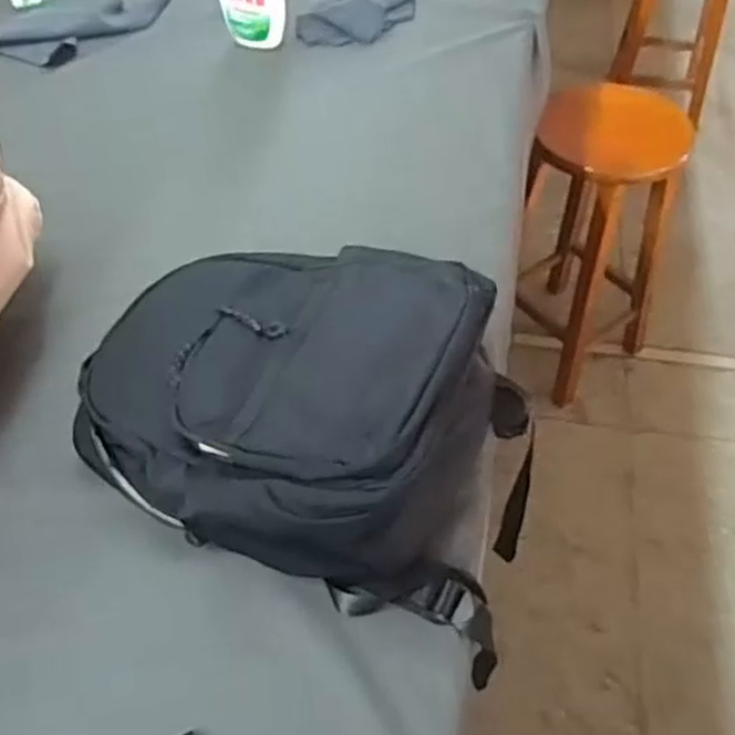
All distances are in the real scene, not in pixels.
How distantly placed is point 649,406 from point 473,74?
1.106 meters

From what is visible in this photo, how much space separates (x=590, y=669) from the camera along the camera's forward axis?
4.679 ft

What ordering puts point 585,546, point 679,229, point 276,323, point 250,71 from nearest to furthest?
point 276,323
point 250,71
point 585,546
point 679,229

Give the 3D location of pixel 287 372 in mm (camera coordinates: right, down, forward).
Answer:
(-72, 4, 701)

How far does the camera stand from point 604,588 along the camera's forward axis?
1.513 m

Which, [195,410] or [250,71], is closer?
[195,410]

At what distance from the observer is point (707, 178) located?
2.633 meters

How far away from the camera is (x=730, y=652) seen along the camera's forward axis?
1438 millimetres

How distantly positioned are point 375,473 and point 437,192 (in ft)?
1.448

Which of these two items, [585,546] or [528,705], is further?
[585,546]

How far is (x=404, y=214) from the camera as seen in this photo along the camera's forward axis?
901 millimetres

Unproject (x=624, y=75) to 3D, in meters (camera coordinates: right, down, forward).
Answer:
(0.859, -0.973, 2.594)

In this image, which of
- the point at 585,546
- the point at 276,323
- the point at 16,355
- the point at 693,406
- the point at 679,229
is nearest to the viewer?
the point at 276,323

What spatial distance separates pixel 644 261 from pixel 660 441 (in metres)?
0.401

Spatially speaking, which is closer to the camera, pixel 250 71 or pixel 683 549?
pixel 250 71

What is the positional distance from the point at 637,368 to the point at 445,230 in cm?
113.8

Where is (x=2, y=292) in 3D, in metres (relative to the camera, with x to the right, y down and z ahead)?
(-0.379, -0.078, 0.808)

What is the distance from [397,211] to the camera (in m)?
0.901

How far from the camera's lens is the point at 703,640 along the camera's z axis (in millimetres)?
1451

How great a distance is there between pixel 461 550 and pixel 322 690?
6.33 inches

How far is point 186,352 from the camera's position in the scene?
2.421 feet

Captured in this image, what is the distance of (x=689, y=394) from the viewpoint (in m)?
1.810

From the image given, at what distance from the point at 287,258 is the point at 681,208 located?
1515 mm
